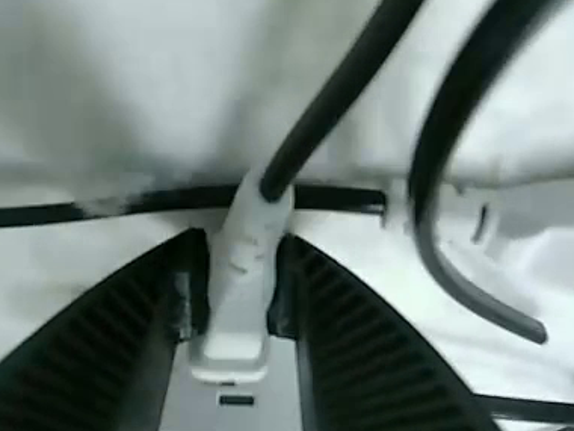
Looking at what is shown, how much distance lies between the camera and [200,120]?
97mm

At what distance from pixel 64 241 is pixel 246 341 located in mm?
39

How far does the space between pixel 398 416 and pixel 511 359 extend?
77 millimetres

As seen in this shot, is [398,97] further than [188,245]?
No

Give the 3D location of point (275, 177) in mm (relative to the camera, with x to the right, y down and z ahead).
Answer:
(-2, -6, 99)

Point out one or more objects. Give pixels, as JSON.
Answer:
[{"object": "pale socket block", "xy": [233, 396]}]

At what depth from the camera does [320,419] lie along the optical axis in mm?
89

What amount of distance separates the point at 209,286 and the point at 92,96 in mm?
41

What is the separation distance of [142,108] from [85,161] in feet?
0.055

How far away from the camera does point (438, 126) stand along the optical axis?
0.077 m

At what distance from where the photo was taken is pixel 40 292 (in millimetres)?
143

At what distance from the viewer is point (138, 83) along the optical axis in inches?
3.61

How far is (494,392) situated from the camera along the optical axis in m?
0.173

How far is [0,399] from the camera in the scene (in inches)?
3.47

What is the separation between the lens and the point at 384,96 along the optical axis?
9.2 cm

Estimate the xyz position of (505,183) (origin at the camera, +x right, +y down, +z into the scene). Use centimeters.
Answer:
(3.3, -0.5, 10.6)
